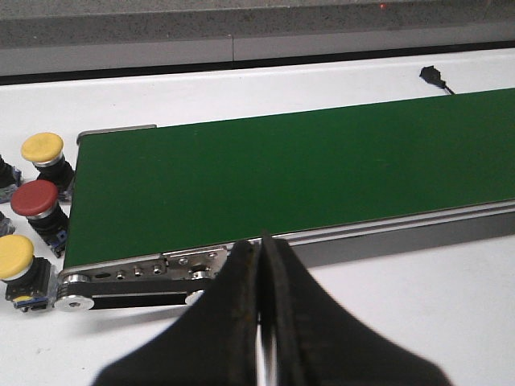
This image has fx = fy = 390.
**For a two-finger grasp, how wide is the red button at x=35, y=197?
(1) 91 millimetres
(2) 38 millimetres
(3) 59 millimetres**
(2)

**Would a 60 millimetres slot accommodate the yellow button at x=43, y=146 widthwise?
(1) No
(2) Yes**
(2)

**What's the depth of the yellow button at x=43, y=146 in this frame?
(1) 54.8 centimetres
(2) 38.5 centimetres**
(2)

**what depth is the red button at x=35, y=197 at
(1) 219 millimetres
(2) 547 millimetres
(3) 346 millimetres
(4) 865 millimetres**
(3)

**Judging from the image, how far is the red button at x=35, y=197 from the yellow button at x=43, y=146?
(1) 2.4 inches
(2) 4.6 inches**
(1)

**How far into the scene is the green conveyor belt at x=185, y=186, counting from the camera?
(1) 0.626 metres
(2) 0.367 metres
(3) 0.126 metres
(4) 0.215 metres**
(2)

